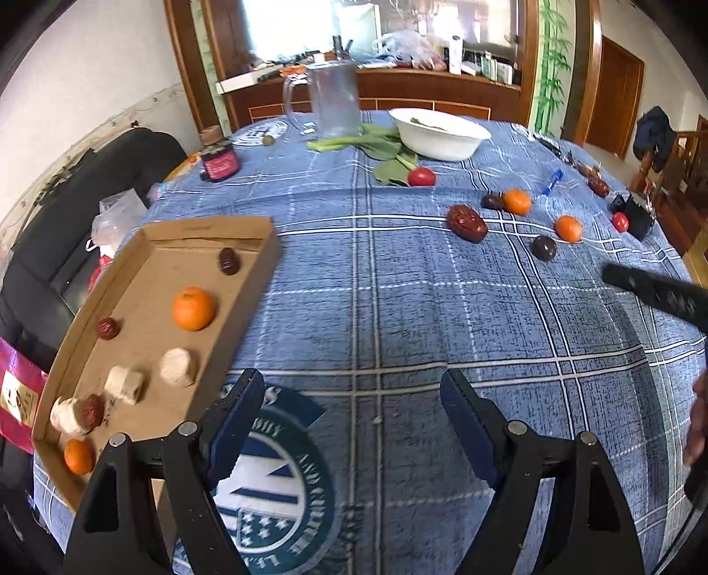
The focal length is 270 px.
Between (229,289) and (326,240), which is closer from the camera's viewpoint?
(229,289)

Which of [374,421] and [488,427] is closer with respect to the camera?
[488,427]

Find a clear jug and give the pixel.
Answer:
(334, 100)

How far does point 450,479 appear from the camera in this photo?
12.4 cm

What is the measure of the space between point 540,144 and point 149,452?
663mm

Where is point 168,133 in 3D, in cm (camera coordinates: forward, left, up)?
(101.3, 99.6, 88.8)

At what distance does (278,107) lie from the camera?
2.889ft

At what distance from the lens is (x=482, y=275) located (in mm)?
213

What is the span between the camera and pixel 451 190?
0.904ft

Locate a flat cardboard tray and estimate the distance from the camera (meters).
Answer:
[146,241], 0.266 meters

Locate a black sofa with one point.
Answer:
(66,212)

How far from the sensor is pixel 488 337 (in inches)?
7.03

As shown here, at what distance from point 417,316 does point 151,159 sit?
4.300 feet

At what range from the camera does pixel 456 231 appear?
240mm

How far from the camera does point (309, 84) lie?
32.2 cm

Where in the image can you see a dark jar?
[219, 161]

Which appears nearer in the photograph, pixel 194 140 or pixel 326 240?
pixel 326 240

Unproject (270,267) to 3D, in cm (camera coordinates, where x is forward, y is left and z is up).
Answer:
(22.5, 7.1, 2.6)

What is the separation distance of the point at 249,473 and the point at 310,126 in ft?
1.548

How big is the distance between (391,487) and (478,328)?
12.4 cm

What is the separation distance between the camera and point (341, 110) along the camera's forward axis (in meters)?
0.356
